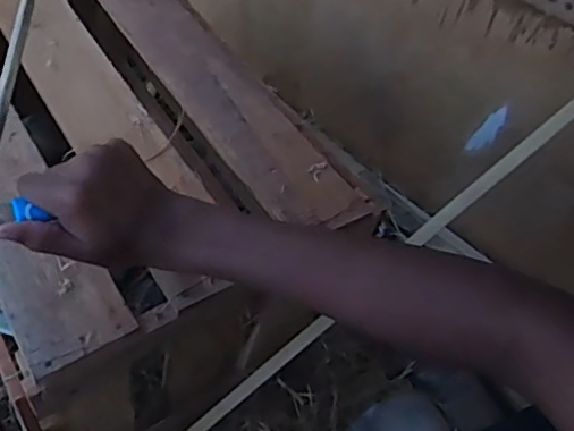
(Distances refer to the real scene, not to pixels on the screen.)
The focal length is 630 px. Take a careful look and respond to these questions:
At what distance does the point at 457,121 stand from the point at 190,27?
0.36 metres

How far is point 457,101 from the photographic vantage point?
2.676 feet

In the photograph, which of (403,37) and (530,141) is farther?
(403,37)

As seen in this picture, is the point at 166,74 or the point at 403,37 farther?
the point at 403,37

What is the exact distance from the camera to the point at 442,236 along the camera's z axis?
90.2 centimetres

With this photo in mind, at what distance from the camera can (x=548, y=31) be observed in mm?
685

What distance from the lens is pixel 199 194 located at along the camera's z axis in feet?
1.89

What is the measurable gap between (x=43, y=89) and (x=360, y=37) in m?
0.44

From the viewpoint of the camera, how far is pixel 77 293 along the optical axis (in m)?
0.49

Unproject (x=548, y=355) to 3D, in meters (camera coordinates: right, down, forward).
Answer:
(0.147, 0.079, 0.381)

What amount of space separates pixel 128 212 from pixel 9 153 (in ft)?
0.72

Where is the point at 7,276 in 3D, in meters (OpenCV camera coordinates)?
(-0.226, 0.049, 0.491)

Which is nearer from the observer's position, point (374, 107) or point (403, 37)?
point (403, 37)

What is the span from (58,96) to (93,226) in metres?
0.28

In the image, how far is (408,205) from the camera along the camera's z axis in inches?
36.70

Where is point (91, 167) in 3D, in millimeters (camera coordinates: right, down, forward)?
(-130, -32, 407)

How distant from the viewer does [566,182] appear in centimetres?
77.0

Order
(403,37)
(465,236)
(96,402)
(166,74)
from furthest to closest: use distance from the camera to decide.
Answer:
(465,236) → (403,37) → (166,74) → (96,402)

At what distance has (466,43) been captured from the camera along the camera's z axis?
0.76 metres

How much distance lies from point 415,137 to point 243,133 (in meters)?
0.34

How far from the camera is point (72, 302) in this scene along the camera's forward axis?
19.30 inches

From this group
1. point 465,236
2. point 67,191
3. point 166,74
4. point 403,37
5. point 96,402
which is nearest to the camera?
point 67,191

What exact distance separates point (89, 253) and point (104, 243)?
0.041 ft
